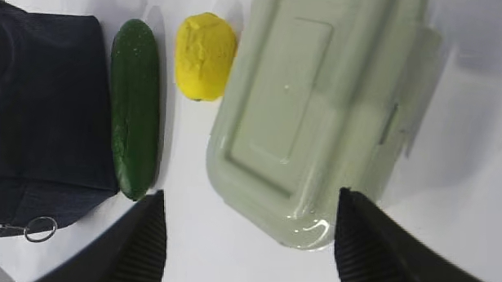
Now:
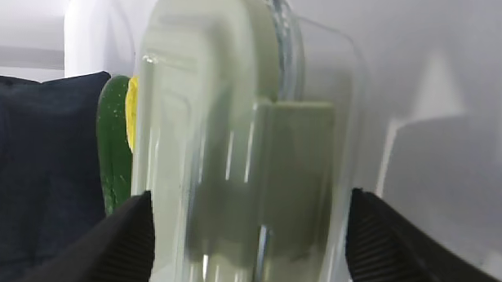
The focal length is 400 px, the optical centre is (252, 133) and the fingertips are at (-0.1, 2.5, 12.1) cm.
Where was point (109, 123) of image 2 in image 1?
[128, 59]
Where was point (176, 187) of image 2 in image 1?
[304, 85]
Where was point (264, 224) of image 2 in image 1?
[400, 102]
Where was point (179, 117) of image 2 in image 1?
[316, 36]
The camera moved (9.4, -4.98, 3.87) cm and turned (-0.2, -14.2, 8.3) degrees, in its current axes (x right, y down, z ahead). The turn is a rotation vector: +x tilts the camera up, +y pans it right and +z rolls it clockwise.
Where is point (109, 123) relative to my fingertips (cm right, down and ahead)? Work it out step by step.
Match in image 1: (128, 59)
Lens distortion: small
Corrected for the turn = (128, 59) rotated by (0.2, 14.2, -8.3) degrees = (222, 72)
Shift in x = 222 − 109 = 113 px
Pixels from centre = 222 − 252 = -30 px
Depth = (focal length × move right − pixels from centre × move ahead) / shift = (400 × 9.4 − (-30) × 3.87) / 113 = (3760 − (-116.1)) / 113 = 3876.1 / 113 = 34.3 cm
Right of the camera = (x − centre x) × depth / focal length = (109 − 252) × 34.3 / 400 = -12.3 cm
Down from the camera = (y − centre y) × depth / focal length = (123 − 133) × 34.3 / 400 = -0.9 cm
From the fingertips = (right, down, depth) − fingertips = (-12.3, -0.9, 34.3) − (-0.1, 2.5, 12.1) = (-12.2, -3.4, 22.2) cm
Between the fingers? no
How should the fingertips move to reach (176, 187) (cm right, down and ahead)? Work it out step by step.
Match in image 1: (304, 85)
Lens distortion: small
Corrected for the turn = (304, 85) rotated by (0.2, 14.2, -8.3) degrees = (402, 65)
Shift in x = 402 − 176 = 226 px
Pixels from centre = 402 − 252 = 150 px
Depth = (focal length × move right − pixels from centre × move ahead) / shift = (400 × 9.4 − 150 × 3.87) / 226 = (3760 − 580.5) / 226 = 3179.5 / 226 = 14.1 cm
Right of the camera = (x − centre x) × depth / focal length = (176 − 252) × 14.1 / 400 = -2.7 cm
Down from the camera = (y − centre y) × depth / focal length = (187 − 133) × 14.1 / 400 = 1.9 cm
From the fingertips = (right, down, depth) − fingertips = (-2.7, 1.9, 14.1) − (-0.1, 2.5, 12.1) = (-2.6, -0.6, 2.0) cm
Between the fingers? no
